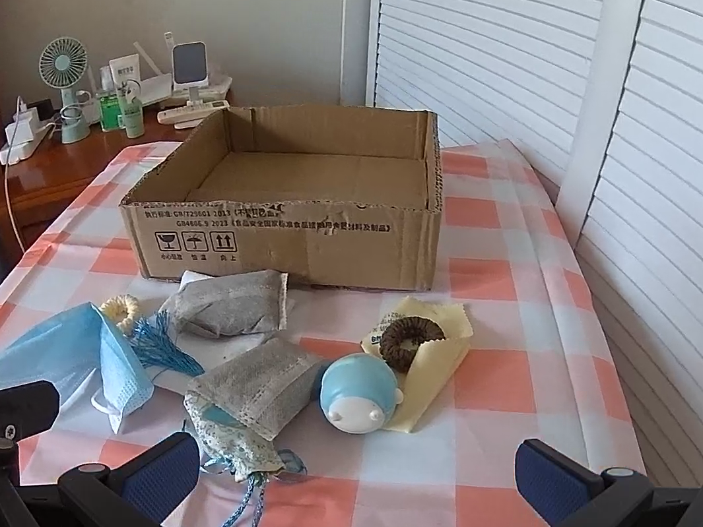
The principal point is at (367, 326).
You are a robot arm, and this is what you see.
where is the small floral pouch relative to the camera? answer as x, y, z in inches, using x right, y down, z forward. [-2.7, 2.7, 10.5]
In the camera's frame, with x right, y down, z forward, what is the (x, y, z) position of the light blue squishy toy in inches? [0.0, 1.5, 11.0]
